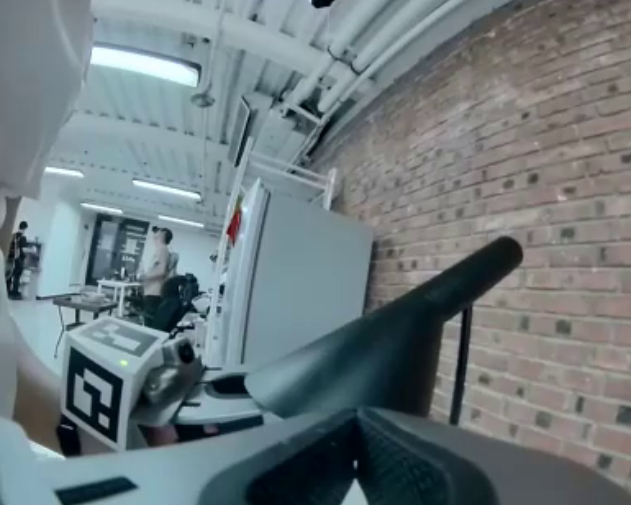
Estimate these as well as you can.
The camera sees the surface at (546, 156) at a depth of 50.9 centimetres.
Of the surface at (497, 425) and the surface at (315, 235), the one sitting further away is the surface at (315, 235).
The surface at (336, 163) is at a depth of 190.5 centimetres.
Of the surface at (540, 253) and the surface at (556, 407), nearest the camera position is the surface at (556, 407).
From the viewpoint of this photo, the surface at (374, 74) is 153.0 centimetres away.
